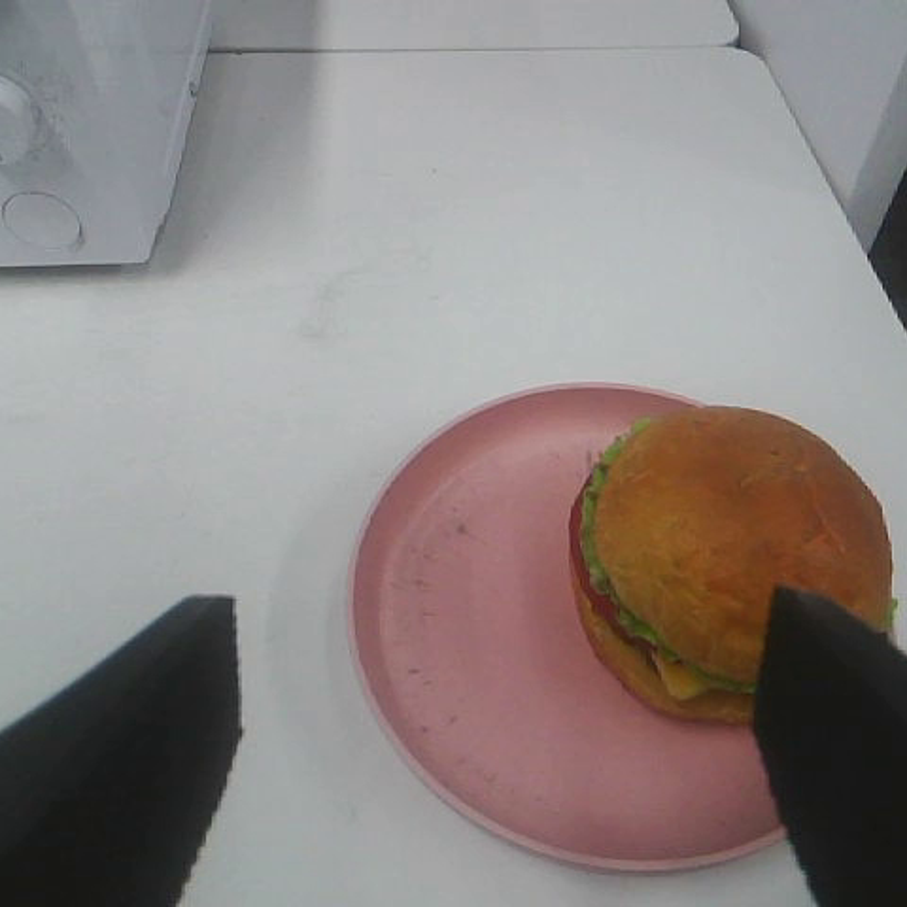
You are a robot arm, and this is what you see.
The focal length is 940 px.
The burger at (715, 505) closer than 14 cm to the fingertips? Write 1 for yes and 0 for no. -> 0
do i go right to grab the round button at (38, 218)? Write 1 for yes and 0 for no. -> 0
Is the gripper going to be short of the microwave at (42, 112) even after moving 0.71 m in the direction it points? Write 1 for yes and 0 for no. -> 0
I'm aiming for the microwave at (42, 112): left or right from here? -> Left, as far as I can tell.
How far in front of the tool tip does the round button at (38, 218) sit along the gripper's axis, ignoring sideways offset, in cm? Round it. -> Estimated 38 cm.
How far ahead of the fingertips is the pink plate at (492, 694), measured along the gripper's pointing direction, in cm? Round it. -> That'd be 20 cm.
